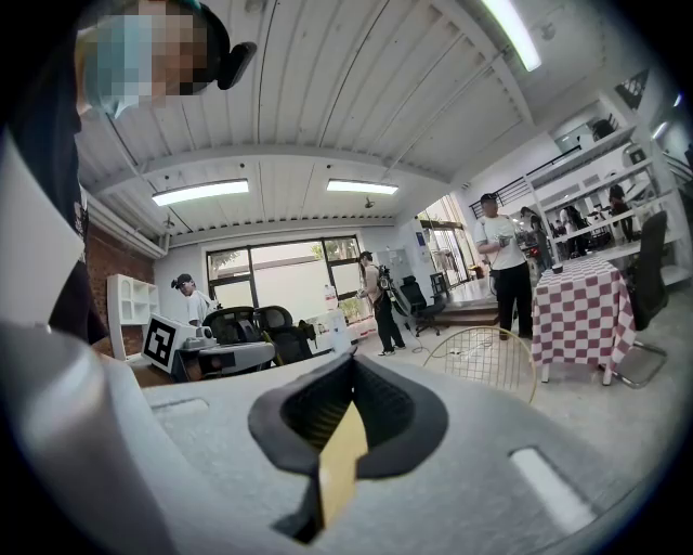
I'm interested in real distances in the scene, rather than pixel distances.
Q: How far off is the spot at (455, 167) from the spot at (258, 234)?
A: 4375 mm.
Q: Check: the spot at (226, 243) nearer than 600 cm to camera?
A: Yes.
